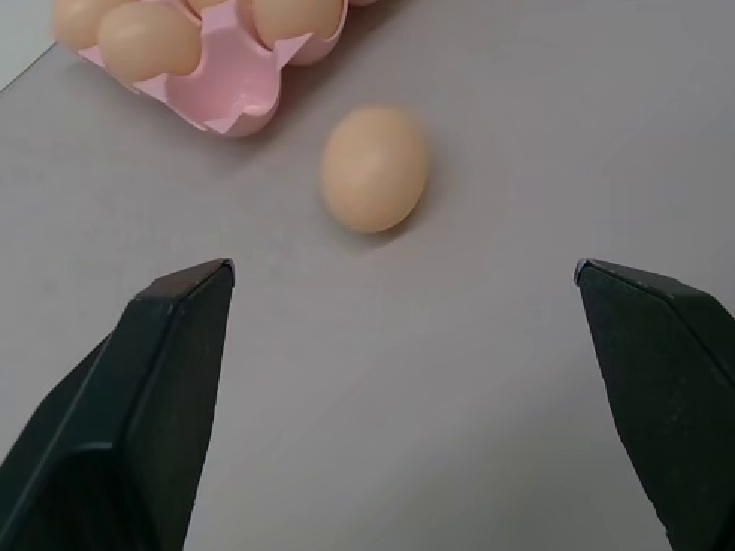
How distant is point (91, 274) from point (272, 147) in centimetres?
9.1

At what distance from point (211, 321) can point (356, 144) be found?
0.124m

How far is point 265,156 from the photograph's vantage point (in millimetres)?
249

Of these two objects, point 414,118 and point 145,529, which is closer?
point 145,529

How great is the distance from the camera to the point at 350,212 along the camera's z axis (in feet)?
0.659

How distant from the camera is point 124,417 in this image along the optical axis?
0.196 ft

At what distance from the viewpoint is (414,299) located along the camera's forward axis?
7.89 inches

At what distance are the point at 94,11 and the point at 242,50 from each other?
2.98 inches

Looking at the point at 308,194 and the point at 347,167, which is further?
the point at 308,194

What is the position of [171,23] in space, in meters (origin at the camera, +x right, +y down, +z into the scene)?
(-0.086, -0.110, 0.248)

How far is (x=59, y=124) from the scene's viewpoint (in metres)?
0.287

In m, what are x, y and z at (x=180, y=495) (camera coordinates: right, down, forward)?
(-0.023, 0.027, 0.073)

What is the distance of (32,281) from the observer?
23.9cm

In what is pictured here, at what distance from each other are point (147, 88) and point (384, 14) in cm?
11.9

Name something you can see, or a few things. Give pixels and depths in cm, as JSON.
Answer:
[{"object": "egg carton", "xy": [235, 93], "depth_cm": 25.3}]

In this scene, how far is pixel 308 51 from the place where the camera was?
0.245 metres

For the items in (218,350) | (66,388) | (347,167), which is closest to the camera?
(66,388)

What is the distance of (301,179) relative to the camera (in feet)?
0.779
